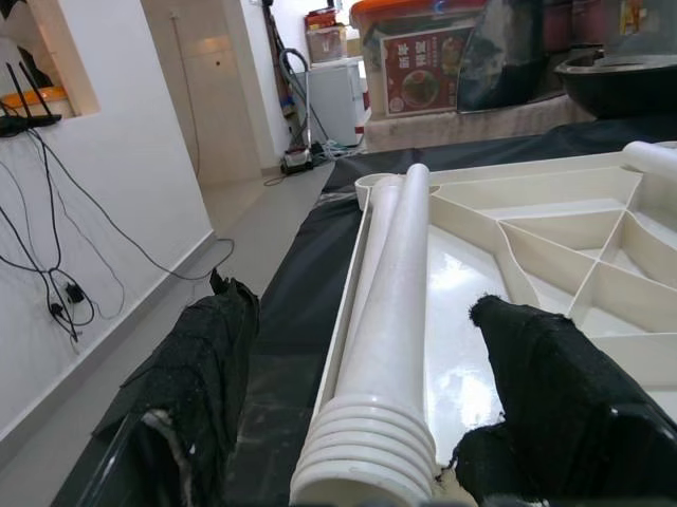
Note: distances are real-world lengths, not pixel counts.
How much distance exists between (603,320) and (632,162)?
0.248m

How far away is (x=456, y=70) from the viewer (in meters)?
1.012

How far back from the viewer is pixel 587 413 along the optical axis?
64 mm

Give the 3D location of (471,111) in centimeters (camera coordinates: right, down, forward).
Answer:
(30.1, -34.1, 101.5)

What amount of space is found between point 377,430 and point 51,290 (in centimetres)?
140.9

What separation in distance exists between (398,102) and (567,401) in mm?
1088

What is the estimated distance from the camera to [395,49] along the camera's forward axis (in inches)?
40.36

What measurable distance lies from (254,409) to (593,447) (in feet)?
0.712

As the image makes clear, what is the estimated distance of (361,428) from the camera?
145 mm

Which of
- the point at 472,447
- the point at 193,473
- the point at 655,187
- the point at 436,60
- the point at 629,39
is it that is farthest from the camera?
the point at 436,60

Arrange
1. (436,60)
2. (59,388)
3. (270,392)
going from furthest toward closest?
(59,388)
(436,60)
(270,392)

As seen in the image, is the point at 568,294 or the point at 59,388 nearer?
the point at 568,294

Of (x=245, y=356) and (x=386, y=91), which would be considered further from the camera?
(x=386, y=91)

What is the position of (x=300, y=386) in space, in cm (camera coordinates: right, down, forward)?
(-2.6, 7.9, 26.1)

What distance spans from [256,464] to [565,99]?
0.991 meters

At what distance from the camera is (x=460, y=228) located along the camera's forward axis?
0.413 metres

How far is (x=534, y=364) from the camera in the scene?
78 millimetres

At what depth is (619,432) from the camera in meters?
0.061

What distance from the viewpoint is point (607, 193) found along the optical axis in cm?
43.9

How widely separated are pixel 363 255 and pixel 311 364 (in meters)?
0.114

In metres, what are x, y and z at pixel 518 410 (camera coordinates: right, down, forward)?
(0.034, 0.030, 0.084)

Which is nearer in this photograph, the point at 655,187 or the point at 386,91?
the point at 655,187

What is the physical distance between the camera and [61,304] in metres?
1.284
